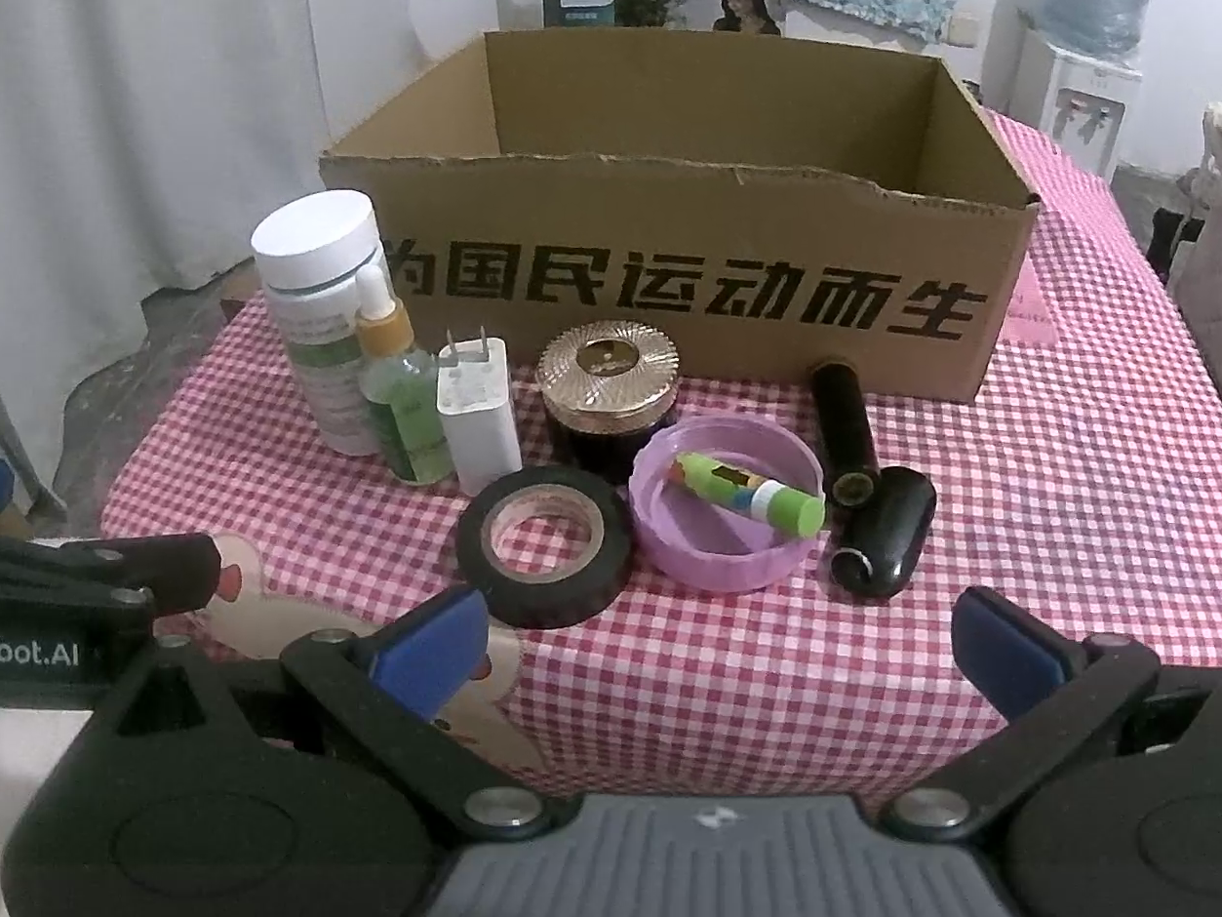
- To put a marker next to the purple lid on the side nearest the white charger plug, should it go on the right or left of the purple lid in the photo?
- Left.
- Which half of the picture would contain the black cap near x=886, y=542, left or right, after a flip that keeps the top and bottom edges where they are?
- Left.
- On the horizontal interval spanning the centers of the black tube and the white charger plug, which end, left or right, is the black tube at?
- Right.
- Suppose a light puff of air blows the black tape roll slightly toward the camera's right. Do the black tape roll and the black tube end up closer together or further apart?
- Closer together.
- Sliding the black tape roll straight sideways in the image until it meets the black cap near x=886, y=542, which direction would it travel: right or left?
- Right.
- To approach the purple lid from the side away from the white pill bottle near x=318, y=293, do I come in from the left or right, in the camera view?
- Right.
